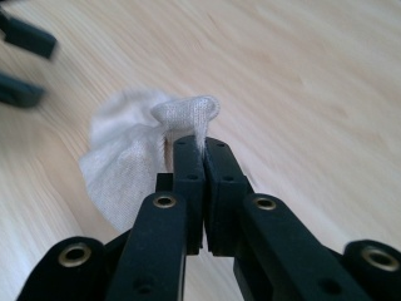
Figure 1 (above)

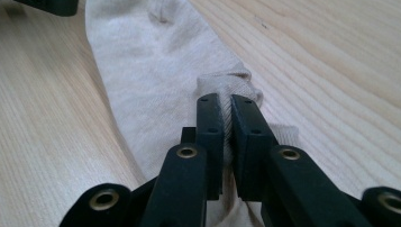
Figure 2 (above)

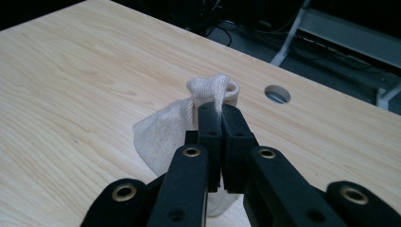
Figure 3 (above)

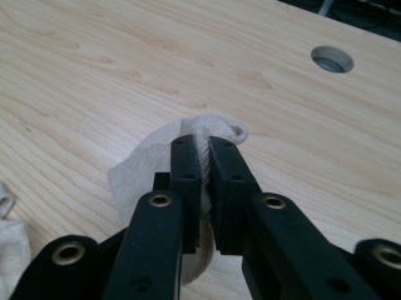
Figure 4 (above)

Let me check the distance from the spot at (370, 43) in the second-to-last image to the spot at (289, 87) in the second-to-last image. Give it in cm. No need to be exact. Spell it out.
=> One hundred thirty centimetres.
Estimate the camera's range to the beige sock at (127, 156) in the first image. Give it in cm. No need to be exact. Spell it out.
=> Thirteen centimetres.
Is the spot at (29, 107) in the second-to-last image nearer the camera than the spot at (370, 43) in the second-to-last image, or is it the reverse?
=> The spot at (29, 107) in the second-to-last image.
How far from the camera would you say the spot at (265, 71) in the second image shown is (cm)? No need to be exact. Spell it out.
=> Seventeen centimetres.
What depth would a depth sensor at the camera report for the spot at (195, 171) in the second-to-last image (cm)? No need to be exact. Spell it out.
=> Six centimetres.
